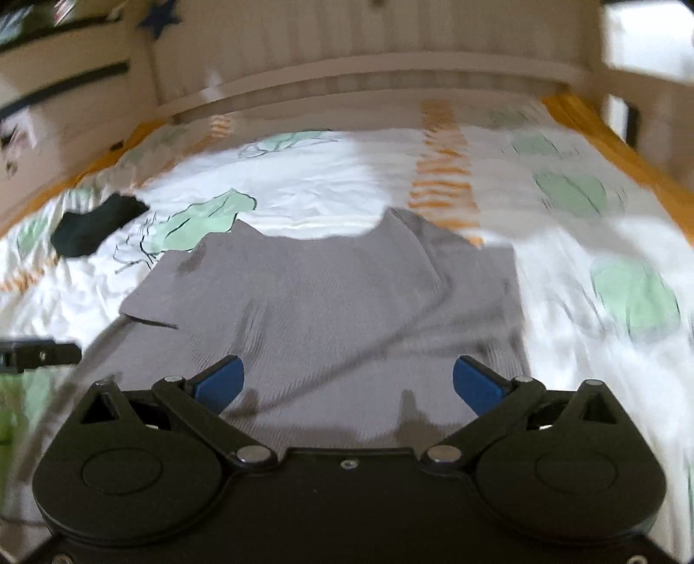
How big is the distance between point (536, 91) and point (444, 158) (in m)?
0.71

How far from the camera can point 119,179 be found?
0.81 metres

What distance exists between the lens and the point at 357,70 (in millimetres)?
970

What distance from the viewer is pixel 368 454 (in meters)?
0.06

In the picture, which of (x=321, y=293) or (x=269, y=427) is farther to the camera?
(x=321, y=293)

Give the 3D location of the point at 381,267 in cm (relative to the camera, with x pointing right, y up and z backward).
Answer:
(2.7, 1.6, -28.3)

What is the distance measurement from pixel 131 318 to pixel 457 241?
0.38m

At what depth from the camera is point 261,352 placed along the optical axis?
9.81 inches

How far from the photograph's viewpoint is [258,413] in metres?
0.21

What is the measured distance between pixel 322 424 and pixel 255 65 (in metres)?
1.35

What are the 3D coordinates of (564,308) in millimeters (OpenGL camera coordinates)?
(185, -20, -236)

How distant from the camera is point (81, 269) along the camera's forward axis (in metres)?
0.46

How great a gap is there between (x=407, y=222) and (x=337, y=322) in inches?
5.46

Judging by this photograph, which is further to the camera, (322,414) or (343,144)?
(343,144)

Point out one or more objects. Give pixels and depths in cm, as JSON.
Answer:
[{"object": "dark garment", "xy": [95, 230], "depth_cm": 53.5}]

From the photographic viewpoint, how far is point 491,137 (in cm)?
65.8

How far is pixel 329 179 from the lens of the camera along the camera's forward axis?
57.2 cm

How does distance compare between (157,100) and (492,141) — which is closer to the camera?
(492,141)
